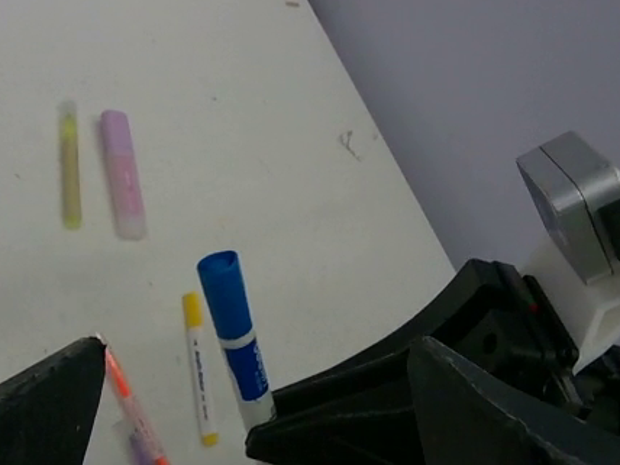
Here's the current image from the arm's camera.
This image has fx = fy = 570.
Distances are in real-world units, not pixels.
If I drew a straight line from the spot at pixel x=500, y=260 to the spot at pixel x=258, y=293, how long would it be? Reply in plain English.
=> The vector from the spot at pixel x=500, y=260 to the spot at pixel x=258, y=293 has a length of 0.418 m.
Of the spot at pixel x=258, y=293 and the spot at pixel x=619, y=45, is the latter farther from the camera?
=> yes
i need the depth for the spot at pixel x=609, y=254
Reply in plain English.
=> Relative to the camera, the spot at pixel x=609, y=254 sits at a depth of 0.181 m.
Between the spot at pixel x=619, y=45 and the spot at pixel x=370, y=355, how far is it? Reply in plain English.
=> Straight-line distance, the spot at pixel x=370, y=355 to the spot at pixel x=619, y=45: 0.611 m.
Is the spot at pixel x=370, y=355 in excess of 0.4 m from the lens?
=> no
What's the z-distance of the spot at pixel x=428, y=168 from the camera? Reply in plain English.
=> In camera coordinates, the spot at pixel x=428, y=168 has a depth of 0.845 m.
